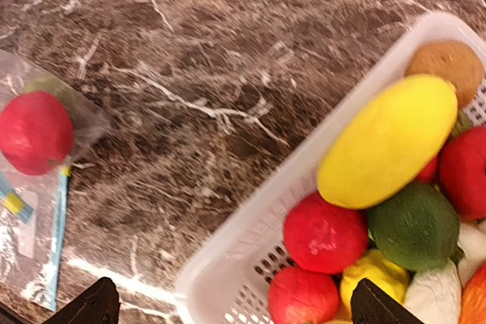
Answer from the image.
Right now, the white basket located at [222, 286] is 0.13 metres from the gripper tips.
Pointing the fingers straight at the red fruit located at [303, 298] calls for a shift of 0.05 metres to the right and 0.11 metres down.
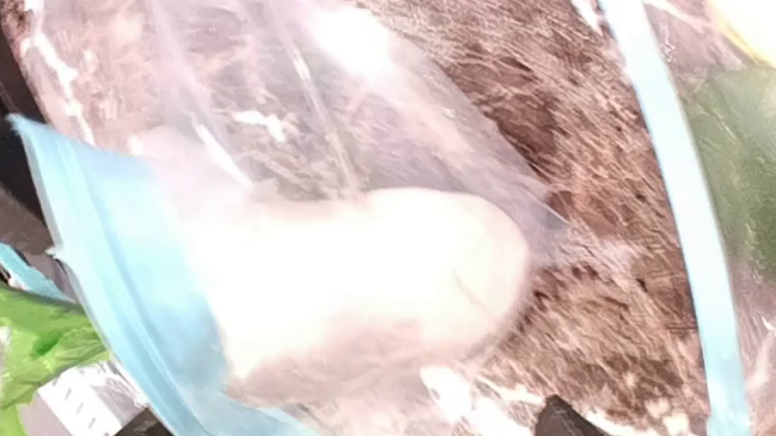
Right now, the green leaf located at [55, 338] is 0.07 metres from the gripper tips.
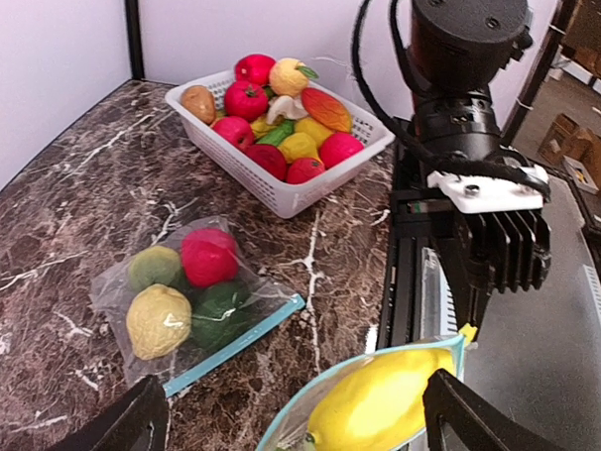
Right now, the white basket located at [285, 198] is 0.38 metres from the gripper tips.
